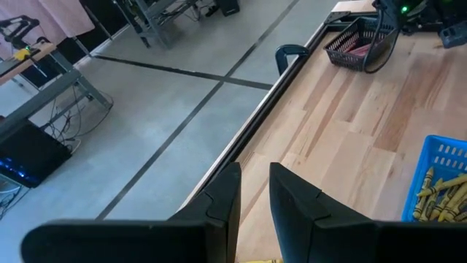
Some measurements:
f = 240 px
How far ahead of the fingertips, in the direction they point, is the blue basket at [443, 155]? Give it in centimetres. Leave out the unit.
22.7
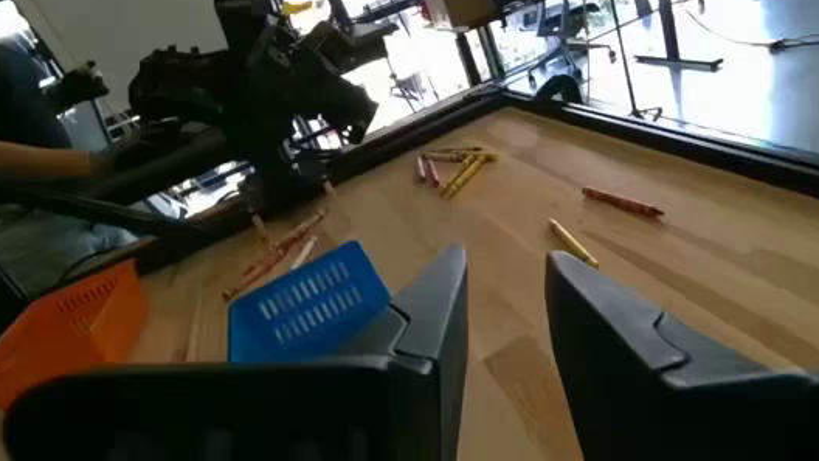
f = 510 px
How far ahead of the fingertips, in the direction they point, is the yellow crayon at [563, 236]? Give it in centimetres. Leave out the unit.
29.6
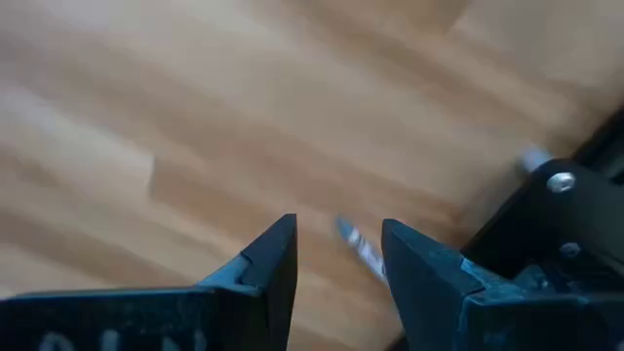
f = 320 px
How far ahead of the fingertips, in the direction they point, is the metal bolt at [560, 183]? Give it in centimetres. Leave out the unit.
3.7
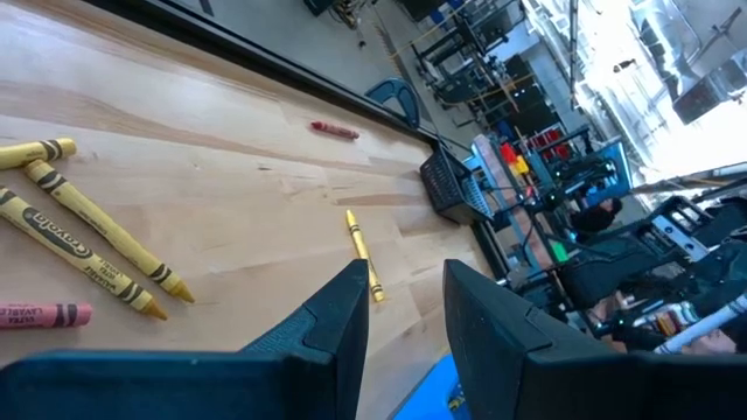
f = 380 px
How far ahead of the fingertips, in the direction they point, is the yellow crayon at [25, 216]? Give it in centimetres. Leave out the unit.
4.5
